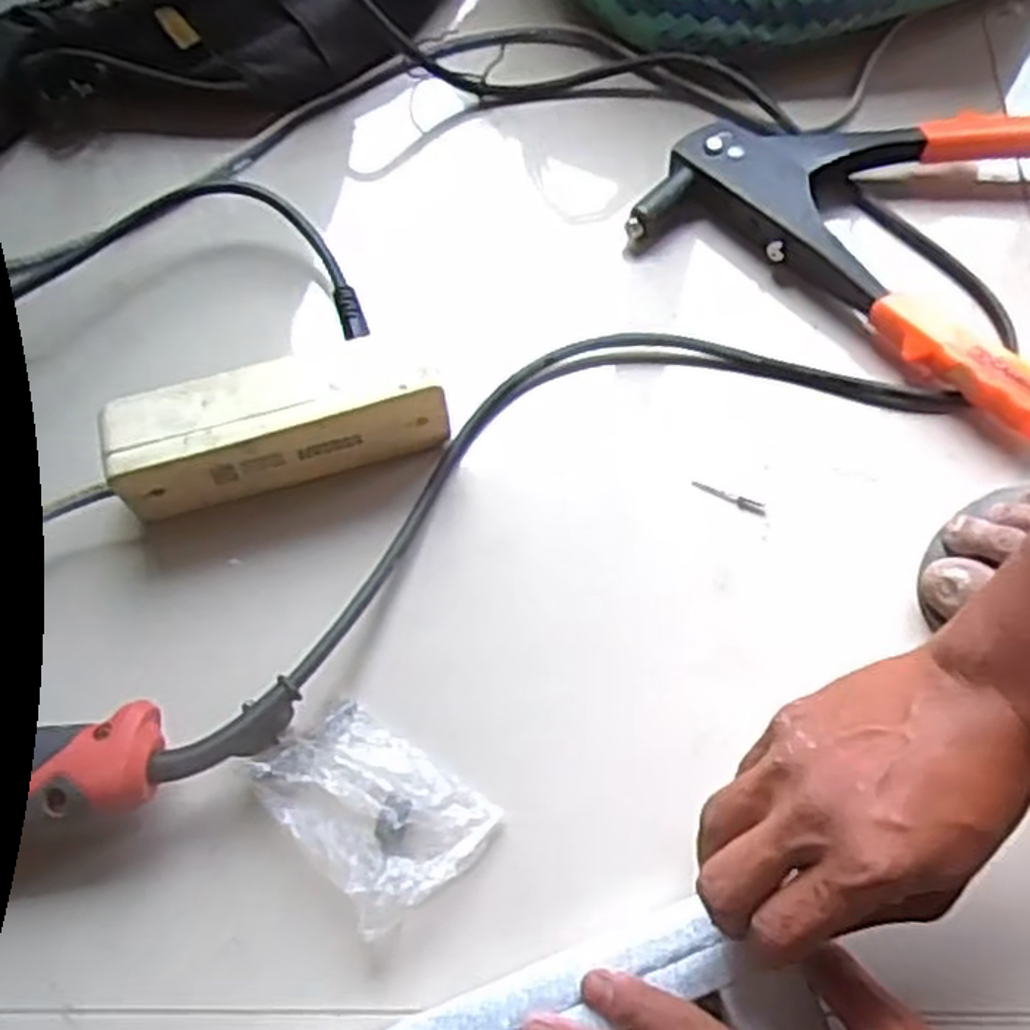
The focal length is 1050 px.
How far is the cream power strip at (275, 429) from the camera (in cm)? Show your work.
Edges: (104, 469), (442, 381)
Physical size ≈ 16.7 cm
Apparent size = √((442 - 104)² + (469 - 381)²) = 349 px
Distance from the camera = focal length × physical size / apparent size = 1050 × 16.7 / 349 = 50.2 cm
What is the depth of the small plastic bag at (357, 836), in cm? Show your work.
Edges: (317, 721), (444, 886)
Physical size ≈ 8.9 cm
Apparent size = √((444 - 317)² + (886 - 721)²) = 208 px
Distance from the camera = focal length × physical size / apparent size = 1050 × 8.9 / 208 = 44.9 cm
